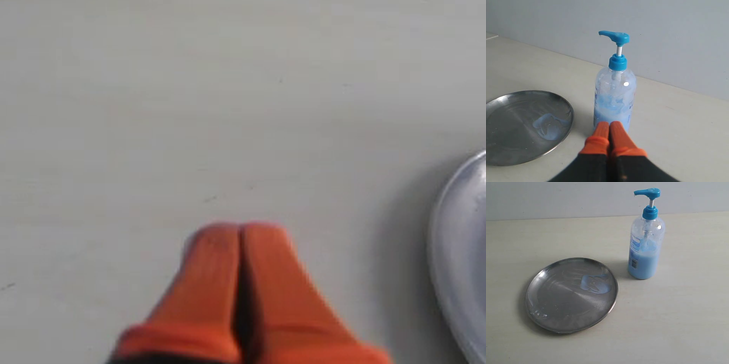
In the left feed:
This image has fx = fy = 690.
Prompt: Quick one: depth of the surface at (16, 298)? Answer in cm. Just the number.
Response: 32.5

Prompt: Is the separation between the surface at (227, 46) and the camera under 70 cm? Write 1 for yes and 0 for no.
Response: 1

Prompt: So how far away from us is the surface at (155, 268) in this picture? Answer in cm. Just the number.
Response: 34.4

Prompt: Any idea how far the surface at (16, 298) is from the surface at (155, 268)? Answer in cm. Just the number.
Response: 6.4

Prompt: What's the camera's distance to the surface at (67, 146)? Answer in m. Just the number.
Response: 0.405

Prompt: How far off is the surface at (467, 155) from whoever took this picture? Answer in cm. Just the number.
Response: 42.9

